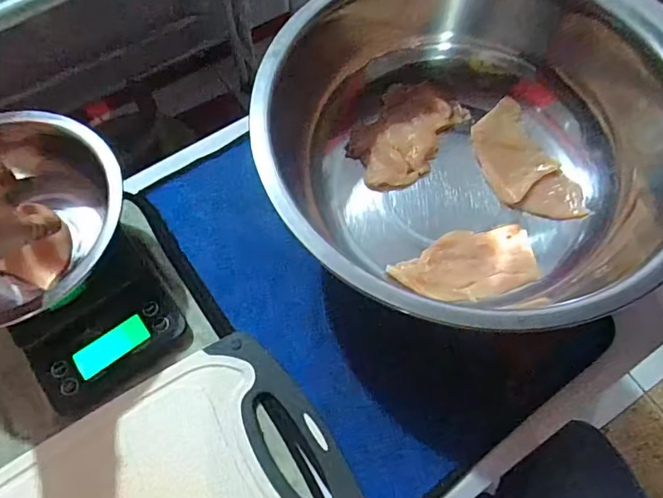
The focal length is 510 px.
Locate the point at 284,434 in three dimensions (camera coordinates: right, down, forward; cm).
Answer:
(-4.0, 15.6, 42.4)

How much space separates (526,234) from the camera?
0.486 meters

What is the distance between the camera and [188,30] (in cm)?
112.7

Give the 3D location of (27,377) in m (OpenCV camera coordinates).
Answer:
(-0.263, 0.111, 0.438)

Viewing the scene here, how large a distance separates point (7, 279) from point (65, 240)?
0.059 metres

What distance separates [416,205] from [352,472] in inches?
10.15

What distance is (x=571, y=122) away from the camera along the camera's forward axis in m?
0.485

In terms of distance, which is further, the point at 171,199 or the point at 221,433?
the point at 171,199

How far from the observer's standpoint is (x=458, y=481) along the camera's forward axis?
1.337 ft

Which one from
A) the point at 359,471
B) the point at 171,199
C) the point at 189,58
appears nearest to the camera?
the point at 359,471

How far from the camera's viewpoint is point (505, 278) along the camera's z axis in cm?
46.6

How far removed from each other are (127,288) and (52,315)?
6.6 cm

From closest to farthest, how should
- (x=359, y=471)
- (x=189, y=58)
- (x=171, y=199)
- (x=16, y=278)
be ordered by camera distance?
(x=359, y=471) → (x=16, y=278) → (x=171, y=199) → (x=189, y=58)

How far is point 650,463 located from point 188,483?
2.722 feet

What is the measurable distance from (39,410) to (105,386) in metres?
0.056

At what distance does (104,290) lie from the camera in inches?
18.22

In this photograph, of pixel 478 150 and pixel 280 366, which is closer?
pixel 280 366

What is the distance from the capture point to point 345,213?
0.505 m

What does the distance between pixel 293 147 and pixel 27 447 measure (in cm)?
34.0

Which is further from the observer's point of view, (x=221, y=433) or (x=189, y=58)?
(x=189, y=58)

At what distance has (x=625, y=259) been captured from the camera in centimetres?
45.0

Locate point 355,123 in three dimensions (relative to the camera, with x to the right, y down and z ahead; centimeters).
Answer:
(2.6, -13.7, 55.0)

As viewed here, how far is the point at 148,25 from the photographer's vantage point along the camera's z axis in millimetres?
1102
